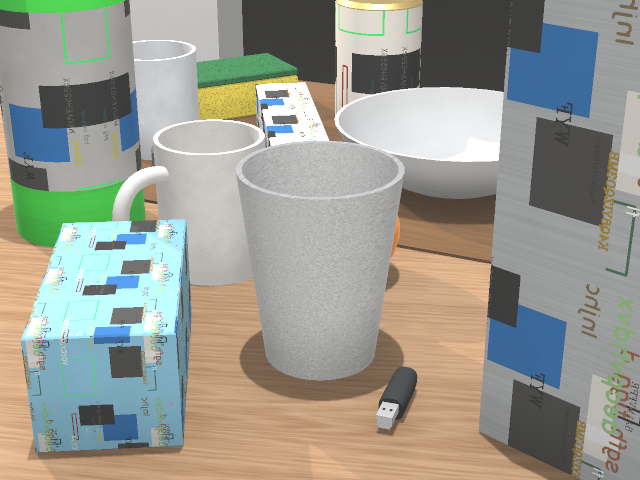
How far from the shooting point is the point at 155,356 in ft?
1.531

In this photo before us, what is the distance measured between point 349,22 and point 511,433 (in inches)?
18.80

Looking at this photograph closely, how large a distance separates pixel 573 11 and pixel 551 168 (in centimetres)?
6.4

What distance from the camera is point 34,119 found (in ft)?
2.151

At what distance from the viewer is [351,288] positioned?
515 mm

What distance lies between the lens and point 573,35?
400 millimetres

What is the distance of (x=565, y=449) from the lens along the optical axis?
0.464m

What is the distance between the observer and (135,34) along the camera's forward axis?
2104mm

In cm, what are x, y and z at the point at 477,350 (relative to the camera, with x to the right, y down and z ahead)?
(8.6, 6.0, 56.8)

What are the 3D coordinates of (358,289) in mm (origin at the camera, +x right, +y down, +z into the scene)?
(19, 25, 518)

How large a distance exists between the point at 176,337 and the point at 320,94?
57.6cm

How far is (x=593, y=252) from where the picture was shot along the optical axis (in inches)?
16.66

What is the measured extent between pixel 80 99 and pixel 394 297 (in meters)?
0.231

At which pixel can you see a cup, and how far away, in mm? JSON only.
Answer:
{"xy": [320, 251], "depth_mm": 500}

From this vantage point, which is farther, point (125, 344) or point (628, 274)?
point (125, 344)

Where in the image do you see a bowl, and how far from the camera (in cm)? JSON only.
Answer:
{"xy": [433, 135], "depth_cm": 85.1}

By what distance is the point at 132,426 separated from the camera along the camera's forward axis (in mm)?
481

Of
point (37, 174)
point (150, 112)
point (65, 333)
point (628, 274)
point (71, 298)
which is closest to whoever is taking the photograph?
point (628, 274)

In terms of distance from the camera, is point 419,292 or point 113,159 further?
point 113,159
